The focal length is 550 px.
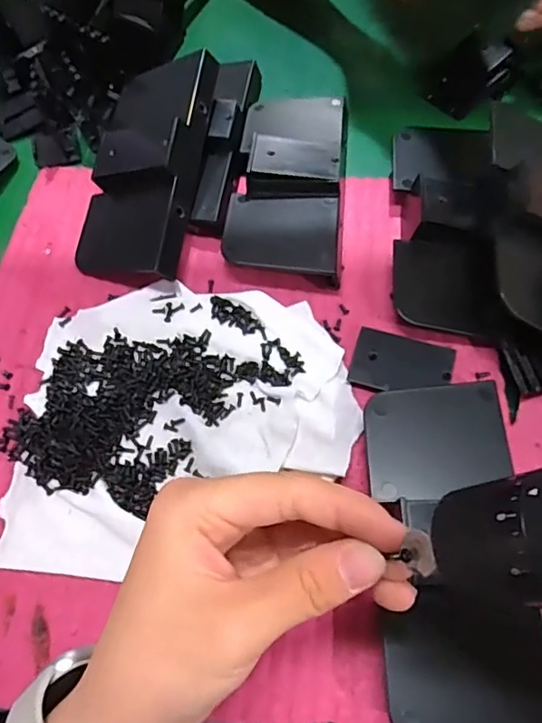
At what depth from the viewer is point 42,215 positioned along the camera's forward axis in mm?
381

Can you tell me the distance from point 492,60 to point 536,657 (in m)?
0.398

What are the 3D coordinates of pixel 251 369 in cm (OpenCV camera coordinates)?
(-1.1, 0.4, 31.7)

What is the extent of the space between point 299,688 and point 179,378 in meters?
0.167

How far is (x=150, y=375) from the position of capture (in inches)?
12.47

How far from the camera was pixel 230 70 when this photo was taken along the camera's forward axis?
16.34 inches

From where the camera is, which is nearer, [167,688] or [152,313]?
[167,688]

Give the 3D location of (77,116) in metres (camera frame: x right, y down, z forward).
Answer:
(-0.152, -0.192, 0.430)

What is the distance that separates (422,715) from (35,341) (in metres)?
0.283

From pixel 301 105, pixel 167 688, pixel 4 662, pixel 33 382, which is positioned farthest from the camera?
pixel 301 105

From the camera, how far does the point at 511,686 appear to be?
0.749 feet

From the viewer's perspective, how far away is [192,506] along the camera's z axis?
7.54 inches

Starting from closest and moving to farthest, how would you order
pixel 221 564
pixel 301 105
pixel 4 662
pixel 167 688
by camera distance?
pixel 167 688
pixel 221 564
pixel 4 662
pixel 301 105

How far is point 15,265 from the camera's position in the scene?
0.362 meters

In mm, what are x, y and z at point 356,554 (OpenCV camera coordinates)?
(29, 66, 188)

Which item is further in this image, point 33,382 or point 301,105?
point 301,105

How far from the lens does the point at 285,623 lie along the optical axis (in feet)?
0.598

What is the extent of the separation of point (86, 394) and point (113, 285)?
0.076m

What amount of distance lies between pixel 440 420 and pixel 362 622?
0.105 metres

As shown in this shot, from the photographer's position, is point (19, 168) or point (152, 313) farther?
point (19, 168)

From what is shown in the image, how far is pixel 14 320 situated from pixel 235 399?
6.00 inches

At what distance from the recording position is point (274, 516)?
19.0cm

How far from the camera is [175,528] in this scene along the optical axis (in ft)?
0.627
